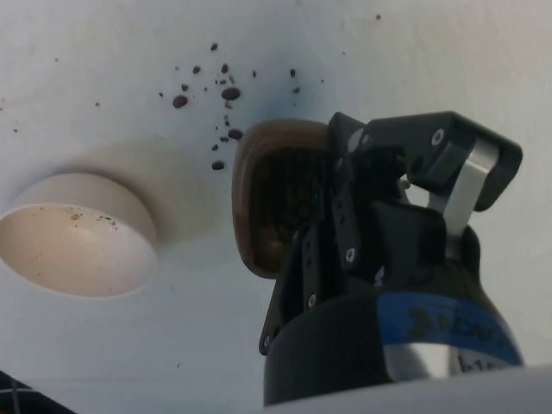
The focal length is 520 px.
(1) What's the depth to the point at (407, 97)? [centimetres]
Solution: 34.5 cm
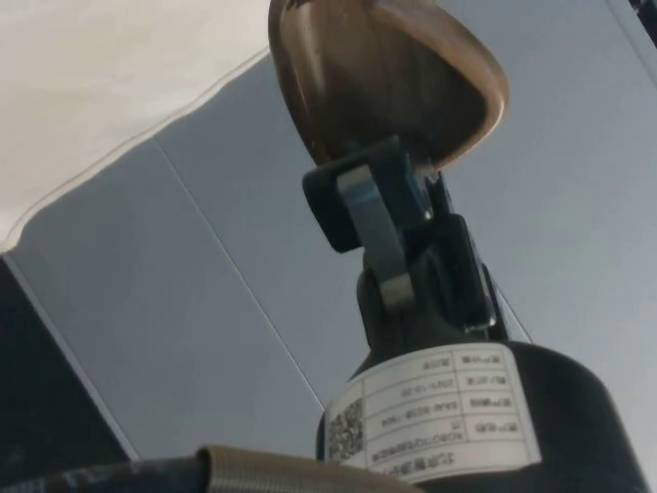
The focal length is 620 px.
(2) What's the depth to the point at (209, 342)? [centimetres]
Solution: 133.8 cm
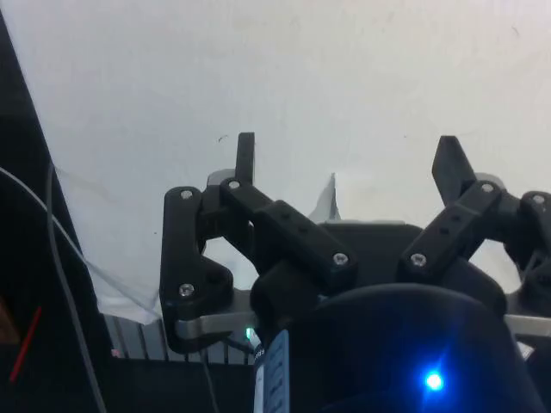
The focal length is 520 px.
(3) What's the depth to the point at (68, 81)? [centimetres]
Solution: 60.9 cm
